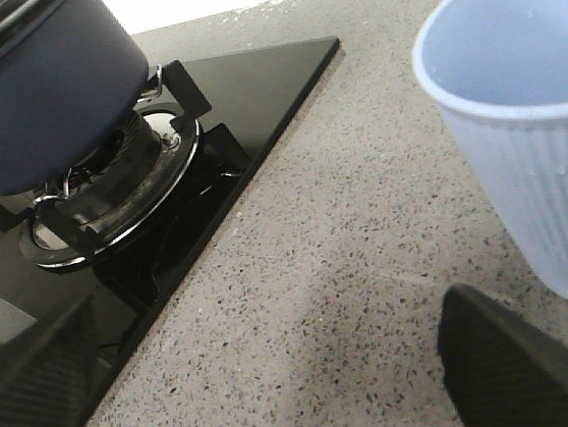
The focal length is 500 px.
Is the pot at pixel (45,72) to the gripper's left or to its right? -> left
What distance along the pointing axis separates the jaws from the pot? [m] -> 0.201
